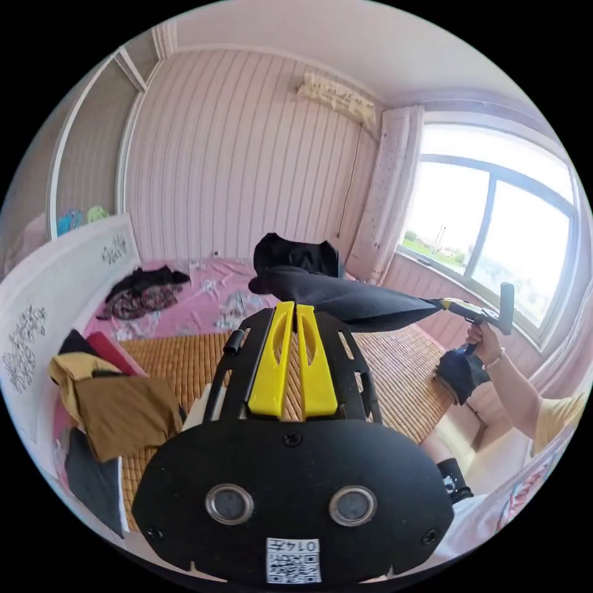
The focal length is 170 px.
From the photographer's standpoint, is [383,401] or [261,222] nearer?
[383,401]

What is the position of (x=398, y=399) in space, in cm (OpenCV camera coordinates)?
(43.6, 42.8, 62.4)

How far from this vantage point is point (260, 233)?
5.471ft

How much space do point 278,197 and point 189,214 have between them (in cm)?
83.7

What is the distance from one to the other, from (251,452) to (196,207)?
171.6 cm

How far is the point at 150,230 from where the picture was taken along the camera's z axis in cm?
111.2

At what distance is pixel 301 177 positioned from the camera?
1.456 metres

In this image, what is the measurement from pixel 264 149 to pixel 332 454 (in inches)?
70.98

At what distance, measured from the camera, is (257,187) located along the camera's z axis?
4.475ft

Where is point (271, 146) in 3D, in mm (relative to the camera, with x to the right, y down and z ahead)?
(-248, -1373, 1159)

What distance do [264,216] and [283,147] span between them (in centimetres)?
70.3

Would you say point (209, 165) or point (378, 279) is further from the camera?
point (378, 279)

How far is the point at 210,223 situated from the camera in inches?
54.29

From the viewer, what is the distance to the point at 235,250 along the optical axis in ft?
5.422

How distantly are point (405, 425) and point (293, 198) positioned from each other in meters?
1.923

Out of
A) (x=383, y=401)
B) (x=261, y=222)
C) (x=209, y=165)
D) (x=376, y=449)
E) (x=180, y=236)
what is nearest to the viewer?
(x=376, y=449)

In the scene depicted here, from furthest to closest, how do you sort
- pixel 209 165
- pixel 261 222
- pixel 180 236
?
pixel 261 222 > pixel 180 236 > pixel 209 165

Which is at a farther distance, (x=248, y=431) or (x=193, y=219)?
(x=193, y=219)

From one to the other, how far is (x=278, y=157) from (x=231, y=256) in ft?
3.517

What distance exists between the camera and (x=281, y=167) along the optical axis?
1.325m

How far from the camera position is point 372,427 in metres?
0.048

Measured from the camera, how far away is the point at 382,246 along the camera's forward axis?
1.658m

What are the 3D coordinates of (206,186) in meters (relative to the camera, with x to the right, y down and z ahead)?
(-0.795, -0.984, 1.158)
